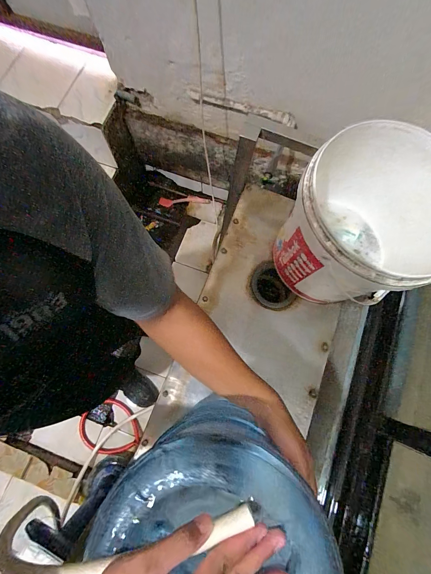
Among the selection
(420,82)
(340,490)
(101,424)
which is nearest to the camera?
(340,490)

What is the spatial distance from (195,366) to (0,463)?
4.228ft

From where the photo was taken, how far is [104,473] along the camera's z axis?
1164 mm

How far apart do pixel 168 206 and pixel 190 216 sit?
16.1cm

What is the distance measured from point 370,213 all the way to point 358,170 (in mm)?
126

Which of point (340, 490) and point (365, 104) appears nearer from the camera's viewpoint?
point (340, 490)

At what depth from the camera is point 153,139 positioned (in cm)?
125.6

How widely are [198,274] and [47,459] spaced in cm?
109.2

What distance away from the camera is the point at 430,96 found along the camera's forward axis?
842 mm

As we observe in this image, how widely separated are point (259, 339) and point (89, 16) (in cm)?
123.0

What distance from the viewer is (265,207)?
2.617 feet

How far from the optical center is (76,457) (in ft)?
3.98

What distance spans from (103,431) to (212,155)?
1.38 m

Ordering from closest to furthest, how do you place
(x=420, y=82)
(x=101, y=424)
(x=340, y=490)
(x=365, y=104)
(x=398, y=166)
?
1. (x=398, y=166)
2. (x=340, y=490)
3. (x=420, y=82)
4. (x=365, y=104)
5. (x=101, y=424)

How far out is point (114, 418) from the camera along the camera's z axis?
126.9cm

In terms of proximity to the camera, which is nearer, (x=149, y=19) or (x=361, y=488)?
(x=361, y=488)

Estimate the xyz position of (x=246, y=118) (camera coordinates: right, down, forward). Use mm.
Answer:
(118, -641, 1023)

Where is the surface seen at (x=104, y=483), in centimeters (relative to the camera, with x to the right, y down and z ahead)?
(-46.9, 83.6, 113.9)

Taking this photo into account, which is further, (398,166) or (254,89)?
(254,89)

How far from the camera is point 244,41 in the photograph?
79.2 centimetres

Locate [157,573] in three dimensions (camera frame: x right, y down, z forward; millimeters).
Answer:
(-46, 227, 212)

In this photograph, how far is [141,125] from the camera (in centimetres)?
121.3

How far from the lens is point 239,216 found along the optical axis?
0.77 metres
